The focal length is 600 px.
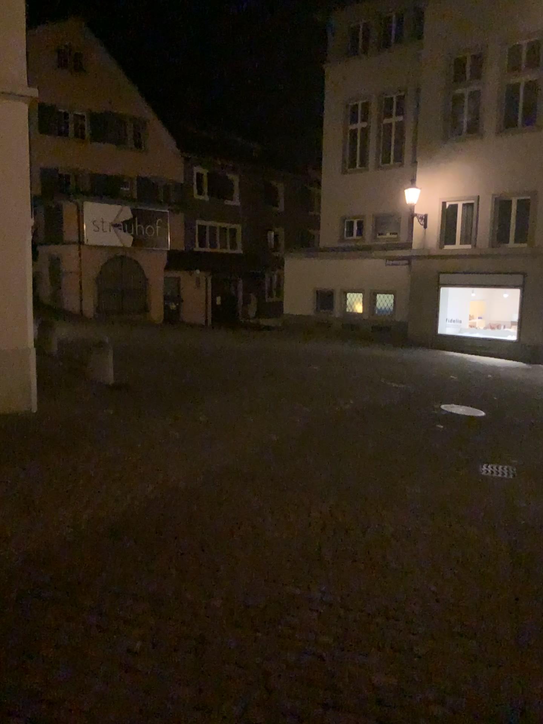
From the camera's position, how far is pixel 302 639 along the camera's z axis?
2863 mm

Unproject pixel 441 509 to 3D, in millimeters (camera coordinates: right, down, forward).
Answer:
(1400, 1270, 4934)

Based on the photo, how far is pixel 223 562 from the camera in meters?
3.63

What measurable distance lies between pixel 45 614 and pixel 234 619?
2.99ft

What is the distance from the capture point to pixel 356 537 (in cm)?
421

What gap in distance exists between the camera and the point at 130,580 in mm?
3303

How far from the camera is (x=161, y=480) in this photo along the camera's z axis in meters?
4.98

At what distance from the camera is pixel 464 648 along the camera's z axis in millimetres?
2914

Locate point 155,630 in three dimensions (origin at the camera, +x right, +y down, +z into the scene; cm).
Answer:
(-54, 129, 281)

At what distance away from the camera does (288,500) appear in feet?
15.8

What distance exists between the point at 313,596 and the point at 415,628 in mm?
561

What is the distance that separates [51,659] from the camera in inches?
99.7

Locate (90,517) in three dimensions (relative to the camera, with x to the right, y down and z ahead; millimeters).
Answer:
(-1235, 1122, 4133)

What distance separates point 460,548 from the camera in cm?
417
